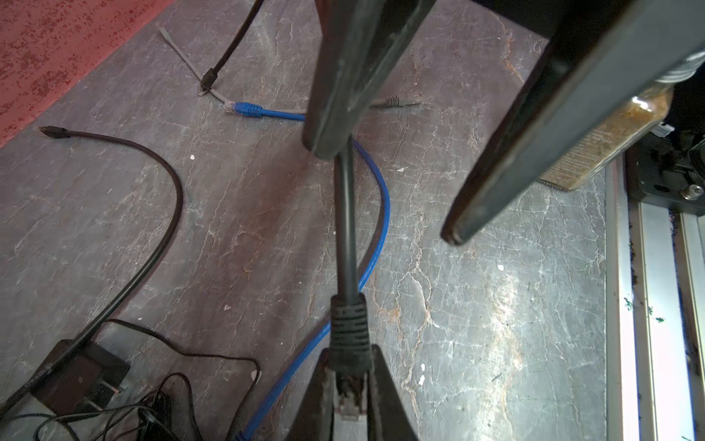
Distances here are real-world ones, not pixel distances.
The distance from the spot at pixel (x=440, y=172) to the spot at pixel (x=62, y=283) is 15.5 inches.
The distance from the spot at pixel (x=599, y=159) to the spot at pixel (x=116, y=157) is 20.0 inches.
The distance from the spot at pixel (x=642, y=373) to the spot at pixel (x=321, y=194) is 11.0 inches.
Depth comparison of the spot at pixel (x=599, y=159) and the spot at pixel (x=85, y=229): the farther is the spot at pixel (x=85, y=229).
